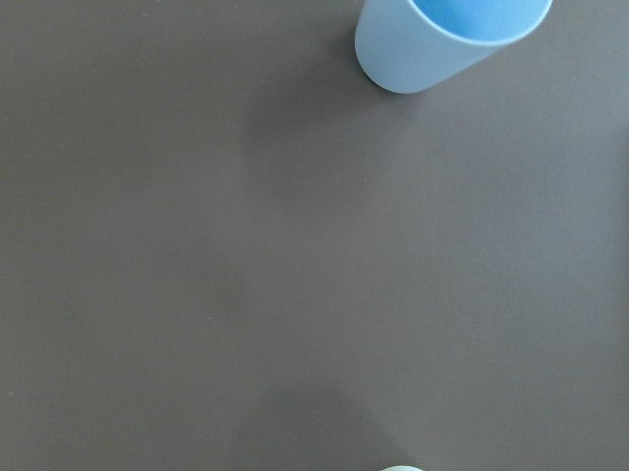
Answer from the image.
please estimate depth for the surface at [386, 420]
256 mm

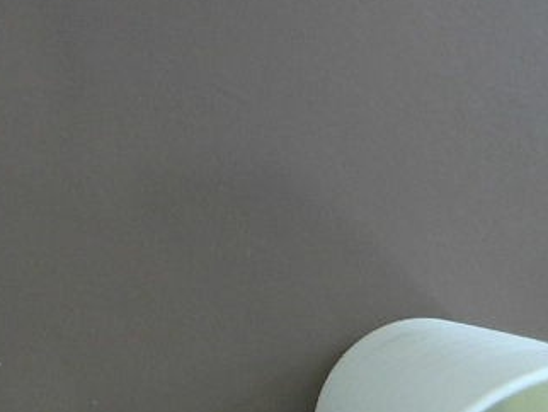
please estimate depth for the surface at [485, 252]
220 mm

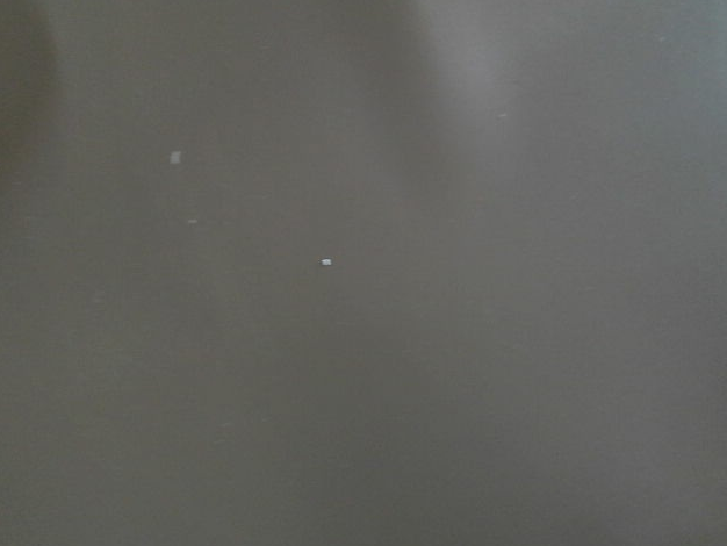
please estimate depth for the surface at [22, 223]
302 mm

